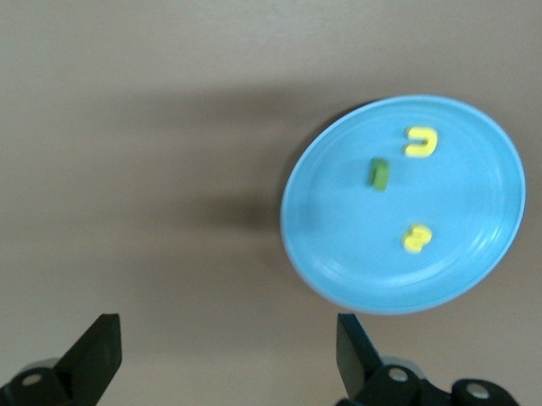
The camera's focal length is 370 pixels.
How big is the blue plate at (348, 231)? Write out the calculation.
True span ≈ 19.7 cm
Opposite edges: (291, 260), (515, 148)
Span in the image = √((515 − 291)² + (260 − 148)²) = 250 px
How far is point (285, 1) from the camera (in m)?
0.274
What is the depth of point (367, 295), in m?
0.341
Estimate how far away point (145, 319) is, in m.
0.380
